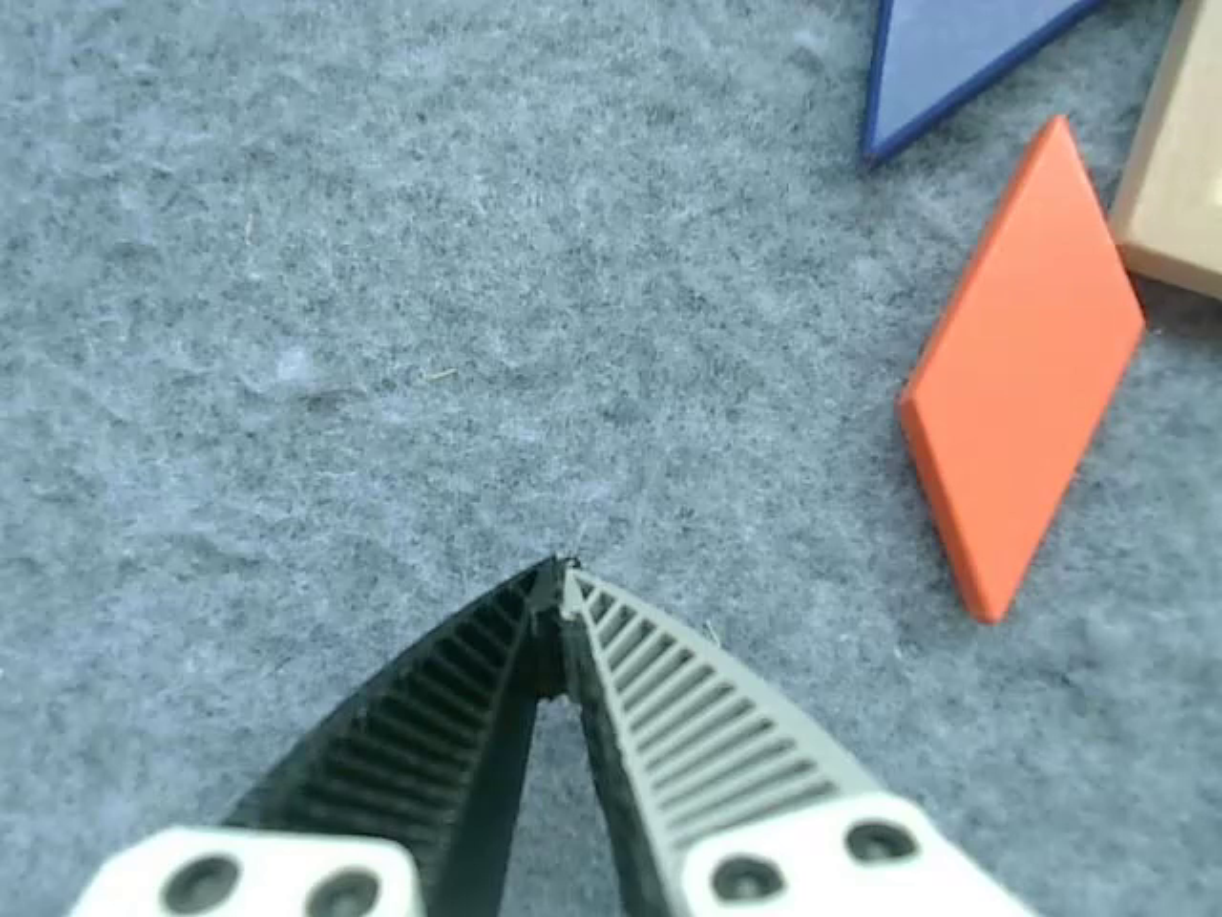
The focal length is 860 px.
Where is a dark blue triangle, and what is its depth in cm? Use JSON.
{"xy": [955, 46], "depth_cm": 12.8}
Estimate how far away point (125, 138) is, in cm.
14.4
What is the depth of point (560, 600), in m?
0.119
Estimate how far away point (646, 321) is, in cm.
13.7
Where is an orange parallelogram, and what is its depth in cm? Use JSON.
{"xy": [1026, 373], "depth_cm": 12.4}
